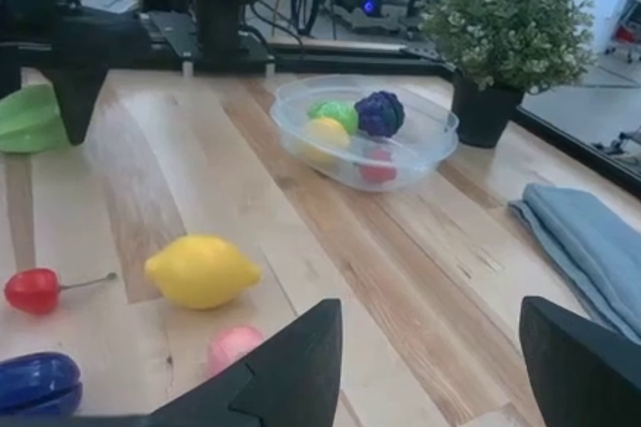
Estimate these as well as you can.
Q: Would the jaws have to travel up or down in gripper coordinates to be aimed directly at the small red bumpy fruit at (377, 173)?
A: down
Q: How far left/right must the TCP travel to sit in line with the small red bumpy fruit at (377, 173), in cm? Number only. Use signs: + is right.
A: -2.1
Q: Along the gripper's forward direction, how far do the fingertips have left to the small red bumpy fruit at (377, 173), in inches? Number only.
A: 12.5
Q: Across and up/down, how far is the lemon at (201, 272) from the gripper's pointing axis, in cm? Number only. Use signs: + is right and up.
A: -11.4, -5.7
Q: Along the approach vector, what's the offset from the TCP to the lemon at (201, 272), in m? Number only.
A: 0.143
